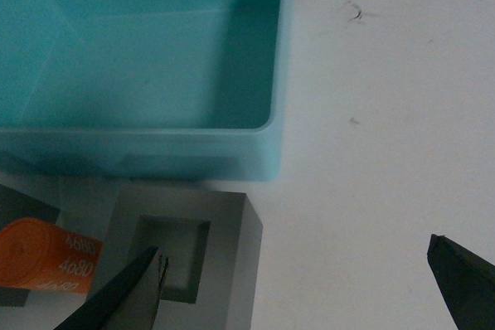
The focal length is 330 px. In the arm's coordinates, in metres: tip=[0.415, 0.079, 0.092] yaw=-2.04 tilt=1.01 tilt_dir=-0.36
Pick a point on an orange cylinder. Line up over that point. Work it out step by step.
Orange cylinder: pixel (34, 254)
Where the gripper would land: (300, 308)
Gap right in the image ≈ -0.171 m
Gap up in the image ≈ 0.025 m
Image right, in the arm's axes = (cos(yaw), sin(yaw)) = (cos(-2.04), sin(-2.04)) = (-0.452, -0.892)
Image up, in the arm's axes = (-sin(yaw), cos(yaw)) = (0.892, -0.452)
Move = gap right · image right + gap up · image up = -0.171 · (-0.452, -0.892) + 0.025 · (0.892, -0.452) = (0.100, 0.141) m
Goal = tip + move = (0.415, 0.079) + (0.100, 0.141) = (0.515, 0.220) m
Length of the move = √(0.100² + 0.141²) = 0.173 m
Lined up to begin with (within 0.02 m)? 0.173 ≥ 0.02, so no
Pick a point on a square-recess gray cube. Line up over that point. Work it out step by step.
Square-recess gray cube: pixel (207, 232)
Where the gripper would land: (300, 308)
Gap right in the image ≈ -0.054 m
Gap up in the image ≈ 0.038 m
Image right, in the arm's axes = (cos(yaw), sin(yaw)) = (cos(-2.04), sin(-2.04)) = (-0.452, -0.892)
Image up, in the arm's axes = (-sin(yaw), cos(yaw)) = (0.892, -0.452)
Move = gap right · image right + gap up · image up = -0.054 · (-0.452, -0.892) + 0.038 · (0.892, -0.452) = (0.058, 0.031) m
Goal = tip + move = (0.415, 0.079) + (0.058, 0.031) = (0.473, 0.110) m
Length of the move = √(0.058² + 0.031²) = 0.066 m
Lined up to begin with (within 0.02 m)? 0.066 ≥ 0.02, so no
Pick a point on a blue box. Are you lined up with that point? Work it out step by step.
Blue box: pixel (143, 75)
Where the gripper would land: (300, 308)
Gap right in the image ≈ -0.166 m
Gap up in the image ≈ 0.246 m
Image right, in the arm's axes = (cos(yaw), sin(yaw)) = (cos(-2.04), sin(-2.04)) = (-0.452, -0.892)
Image up, in the arm's axes = (-sin(yaw), cos(yaw)) = (0.892, -0.452)
Move = gap right · image right + gap up · image up = -0.166 · (-0.452, -0.892) + 0.246 · (0.892, -0.452) = (0.294, 0.037) m
Goal = tip + move = (0.415, 0.079) + (0.294, 0.037) = (0.709, 0.116) m
Length of the move = √(0.294² + 0.037²) = 0.296 m
Lined up (within 0.02 m)? 0.296 ≥ 0.02, so no
